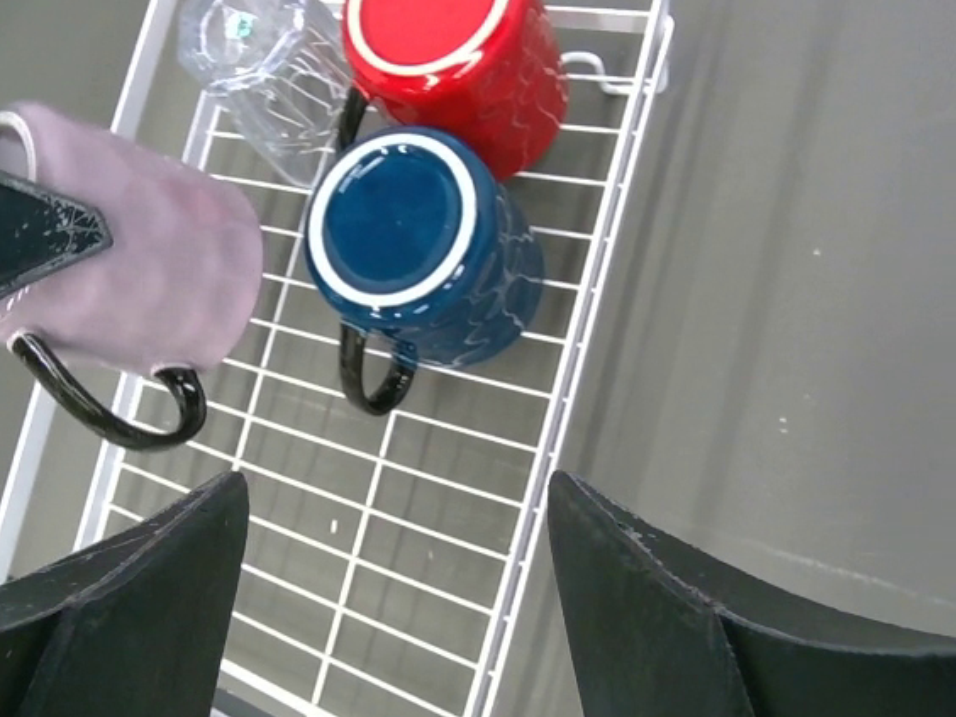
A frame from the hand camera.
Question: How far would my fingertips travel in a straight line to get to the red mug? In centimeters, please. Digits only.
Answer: 18.7

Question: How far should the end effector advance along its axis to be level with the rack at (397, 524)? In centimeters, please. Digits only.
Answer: 10.6

